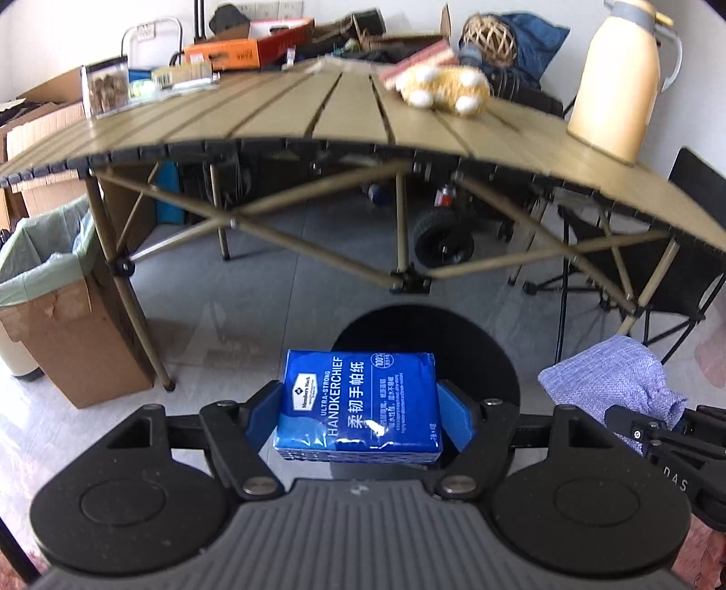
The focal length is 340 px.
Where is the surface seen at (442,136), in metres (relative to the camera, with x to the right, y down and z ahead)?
(0.065, -0.132, 0.241)

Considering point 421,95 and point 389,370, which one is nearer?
point 389,370

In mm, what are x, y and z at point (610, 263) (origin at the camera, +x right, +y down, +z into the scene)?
(472, -74, 512)

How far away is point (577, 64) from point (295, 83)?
1.248 m

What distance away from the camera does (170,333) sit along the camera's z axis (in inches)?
26.53

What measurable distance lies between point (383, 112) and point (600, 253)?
53.1cm

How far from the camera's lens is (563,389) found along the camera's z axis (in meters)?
0.229

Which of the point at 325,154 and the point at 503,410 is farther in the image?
the point at 325,154

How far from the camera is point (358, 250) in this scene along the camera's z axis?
3.146ft

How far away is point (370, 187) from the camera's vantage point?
3.861 feet

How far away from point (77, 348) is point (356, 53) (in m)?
0.815

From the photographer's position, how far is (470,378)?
0.429 m

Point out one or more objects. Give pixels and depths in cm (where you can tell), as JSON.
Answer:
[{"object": "pale green bag", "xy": [47, 274]}, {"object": "tall yellow jug", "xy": [617, 77]}, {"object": "clear jar", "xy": [105, 86]}, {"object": "slatted olive table", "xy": [354, 114], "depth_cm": 27.2}]

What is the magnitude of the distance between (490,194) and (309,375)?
0.257 meters

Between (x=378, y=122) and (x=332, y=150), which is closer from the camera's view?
(x=332, y=150)

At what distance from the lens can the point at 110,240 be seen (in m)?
0.347

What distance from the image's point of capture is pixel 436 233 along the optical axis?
856 mm

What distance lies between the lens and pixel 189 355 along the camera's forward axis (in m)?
0.641
